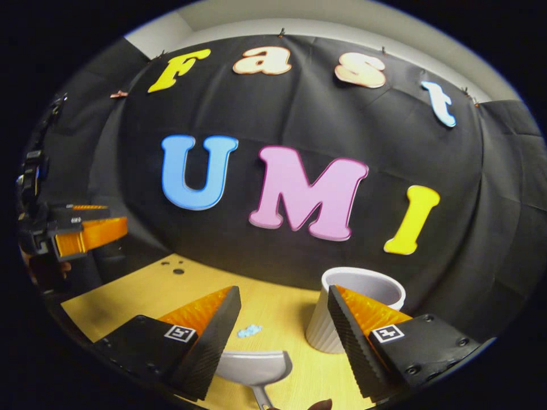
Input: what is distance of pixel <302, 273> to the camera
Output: Approx. 25.9 inches.
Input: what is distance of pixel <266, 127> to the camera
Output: Approx. 21.5 inches.
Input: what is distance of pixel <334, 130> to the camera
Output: Approx. 20.1 inches.
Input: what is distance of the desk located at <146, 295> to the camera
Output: Approx. 16.7 inches.
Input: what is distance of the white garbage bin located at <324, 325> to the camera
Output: Approx. 12.2 inches.
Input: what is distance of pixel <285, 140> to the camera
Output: Approx. 21.5 inches.
